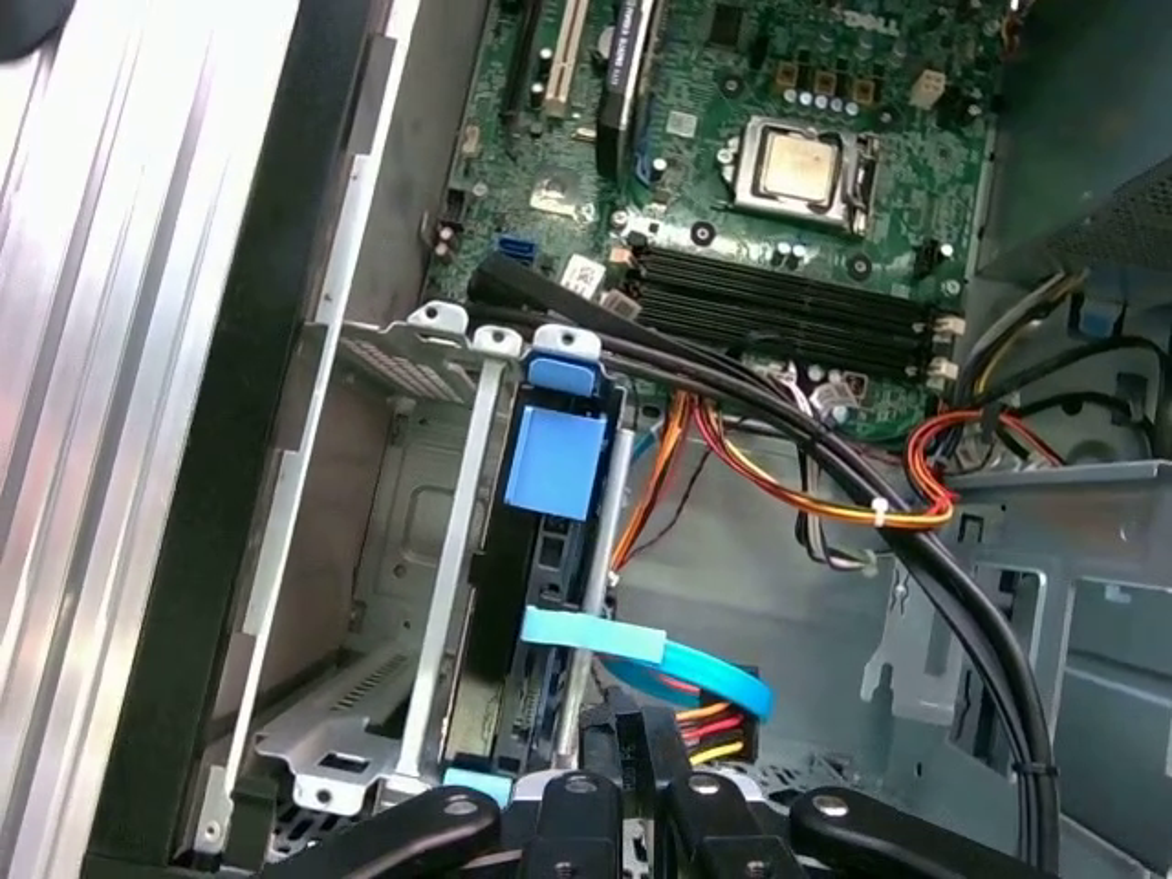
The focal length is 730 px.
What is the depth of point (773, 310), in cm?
33.1
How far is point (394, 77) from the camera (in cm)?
18.4
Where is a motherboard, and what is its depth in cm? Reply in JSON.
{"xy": [735, 160], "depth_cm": 33.8}
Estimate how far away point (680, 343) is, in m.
0.270
